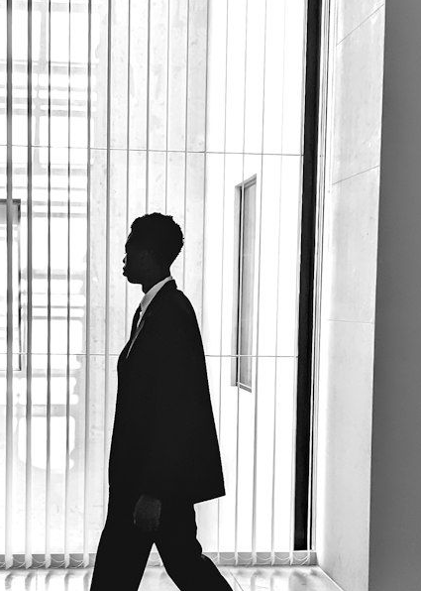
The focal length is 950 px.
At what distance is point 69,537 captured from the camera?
4.68 metres

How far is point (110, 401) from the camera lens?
15.5 feet

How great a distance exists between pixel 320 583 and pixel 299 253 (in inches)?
66.4

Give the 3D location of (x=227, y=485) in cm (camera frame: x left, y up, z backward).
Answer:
(-9, -97, -484)

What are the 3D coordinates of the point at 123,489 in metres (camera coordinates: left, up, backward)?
(0.27, -0.61, -2.95)

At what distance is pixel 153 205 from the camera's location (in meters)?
4.83

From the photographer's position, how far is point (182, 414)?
9.58 ft

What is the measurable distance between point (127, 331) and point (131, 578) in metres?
1.97

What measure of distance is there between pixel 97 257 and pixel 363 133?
1.40 meters

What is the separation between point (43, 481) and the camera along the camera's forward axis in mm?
4620

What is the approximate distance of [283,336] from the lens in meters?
4.97

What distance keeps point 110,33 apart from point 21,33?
43cm

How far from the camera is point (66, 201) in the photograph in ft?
15.5

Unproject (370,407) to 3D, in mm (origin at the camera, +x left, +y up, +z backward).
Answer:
(-716, -502, -4295)

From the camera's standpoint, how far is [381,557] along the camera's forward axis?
4.30 m

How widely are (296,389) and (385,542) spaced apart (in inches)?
39.0

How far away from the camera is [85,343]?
4722mm

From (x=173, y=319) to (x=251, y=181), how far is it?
209cm
